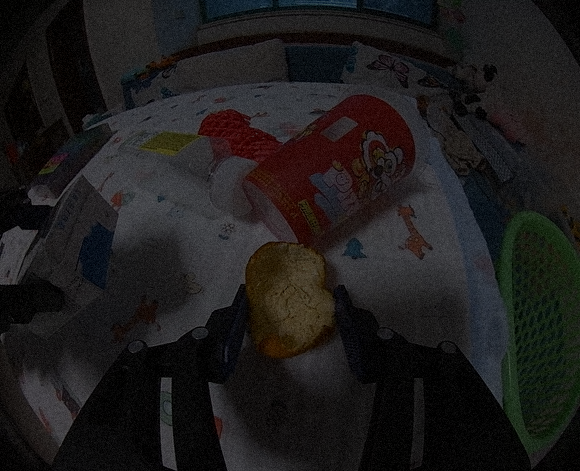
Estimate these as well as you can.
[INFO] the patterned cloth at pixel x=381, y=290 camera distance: 127mm
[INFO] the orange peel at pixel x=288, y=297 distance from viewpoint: 104mm
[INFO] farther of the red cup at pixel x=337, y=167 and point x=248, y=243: point x=248, y=243
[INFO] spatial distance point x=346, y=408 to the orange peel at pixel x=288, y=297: 68mm
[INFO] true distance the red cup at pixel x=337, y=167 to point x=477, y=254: 137mm
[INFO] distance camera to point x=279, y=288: 106mm
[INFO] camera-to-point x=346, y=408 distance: 87mm
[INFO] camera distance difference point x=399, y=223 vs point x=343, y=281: 25mm
